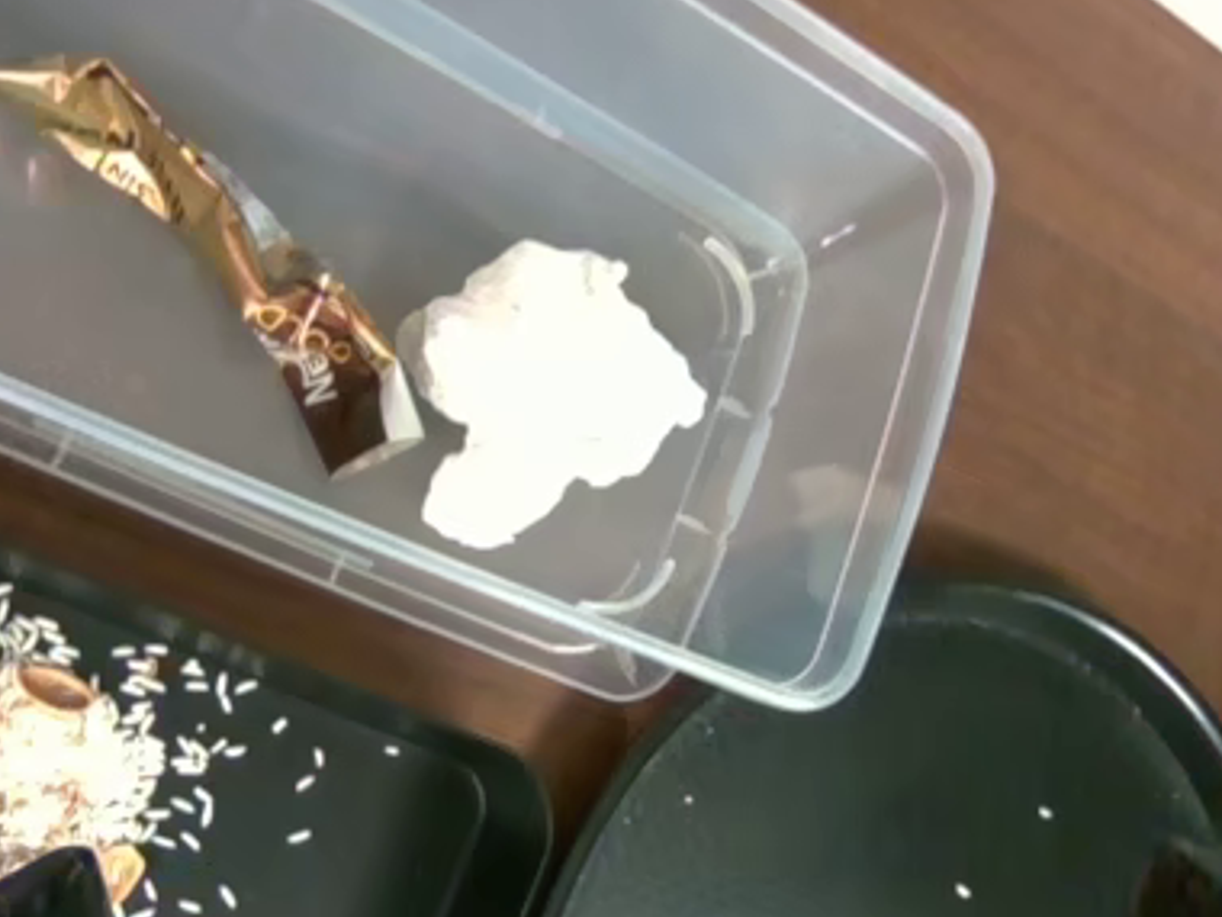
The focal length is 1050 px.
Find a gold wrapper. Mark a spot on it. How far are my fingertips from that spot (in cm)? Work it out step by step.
Where the fingertips would meet: at (618, 899), depth ≈ 9.5 cm
Gold wrapper: at (94, 114), depth ≈ 28.6 cm
Ahead = object depth − fingertip depth = 28.6 − 9.5 = 19.1 cm
Right of the fingertips ≈ -14.6 cm
Down from the fingertips ≈ -14.8 cm
Straight-line distance = √(ahead² + right² + down²) = √(19.1² + (-14.6)² + (-14.8)²) = 28.2 cm
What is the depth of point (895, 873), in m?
0.398
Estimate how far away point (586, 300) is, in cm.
32.3
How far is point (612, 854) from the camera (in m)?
0.355
